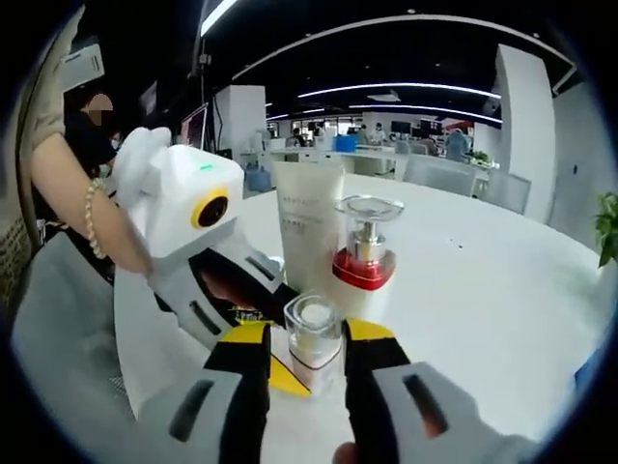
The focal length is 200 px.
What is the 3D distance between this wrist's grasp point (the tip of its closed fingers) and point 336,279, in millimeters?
25

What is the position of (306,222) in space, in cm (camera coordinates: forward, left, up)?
(14.4, 0.0, 0.6)

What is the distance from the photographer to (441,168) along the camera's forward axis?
92.0 centimetres

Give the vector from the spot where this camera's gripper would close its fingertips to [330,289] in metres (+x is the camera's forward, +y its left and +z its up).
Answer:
(0.013, -0.006, 0.014)

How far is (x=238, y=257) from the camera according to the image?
0.151m

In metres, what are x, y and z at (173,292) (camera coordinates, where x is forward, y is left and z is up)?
(0.105, 0.085, -0.039)

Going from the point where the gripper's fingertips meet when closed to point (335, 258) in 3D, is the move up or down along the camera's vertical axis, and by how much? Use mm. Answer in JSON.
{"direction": "up", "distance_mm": 36}

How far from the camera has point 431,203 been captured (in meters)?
0.634

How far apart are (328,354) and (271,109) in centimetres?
612.9

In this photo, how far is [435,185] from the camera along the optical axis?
0.946 m

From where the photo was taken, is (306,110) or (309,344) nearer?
(309,344)

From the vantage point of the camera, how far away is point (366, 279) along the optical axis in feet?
0.386

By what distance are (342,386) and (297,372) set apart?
0.077 metres

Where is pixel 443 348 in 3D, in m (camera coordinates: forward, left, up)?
(0.169, -0.160, -0.138)

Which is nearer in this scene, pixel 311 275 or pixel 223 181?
pixel 223 181

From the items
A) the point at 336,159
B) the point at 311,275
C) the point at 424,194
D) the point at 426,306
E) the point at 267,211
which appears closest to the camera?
the point at 311,275

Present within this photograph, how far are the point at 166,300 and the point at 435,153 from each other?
14.474 ft

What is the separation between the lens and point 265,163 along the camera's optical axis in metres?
3.666

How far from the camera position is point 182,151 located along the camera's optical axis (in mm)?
97

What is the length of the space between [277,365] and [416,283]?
0.257 metres

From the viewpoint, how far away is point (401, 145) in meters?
3.044

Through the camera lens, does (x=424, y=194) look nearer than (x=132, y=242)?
No

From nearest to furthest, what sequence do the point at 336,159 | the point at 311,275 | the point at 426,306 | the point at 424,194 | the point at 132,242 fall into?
the point at 132,242, the point at 311,275, the point at 426,306, the point at 424,194, the point at 336,159

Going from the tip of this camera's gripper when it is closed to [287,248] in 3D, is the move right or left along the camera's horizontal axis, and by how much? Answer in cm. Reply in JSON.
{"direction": "left", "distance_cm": 2.7}

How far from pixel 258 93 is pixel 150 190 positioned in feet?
17.443

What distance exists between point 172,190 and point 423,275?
349mm

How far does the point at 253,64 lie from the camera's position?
2880mm
